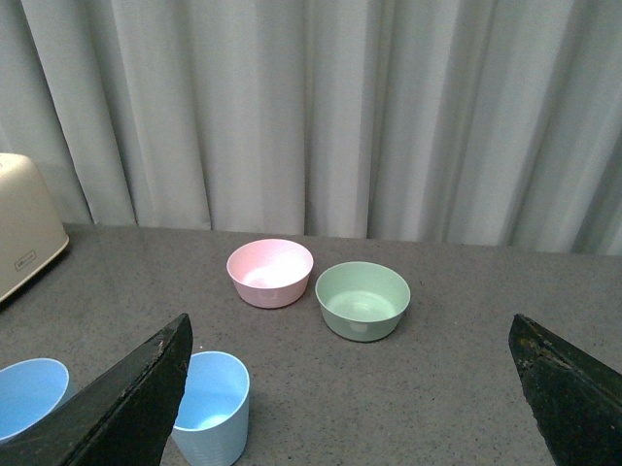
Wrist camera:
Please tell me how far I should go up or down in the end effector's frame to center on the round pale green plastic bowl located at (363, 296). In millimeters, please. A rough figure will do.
down 270 mm
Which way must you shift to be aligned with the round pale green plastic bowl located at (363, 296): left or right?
right
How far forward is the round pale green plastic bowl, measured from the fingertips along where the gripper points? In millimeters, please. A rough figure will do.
348 mm
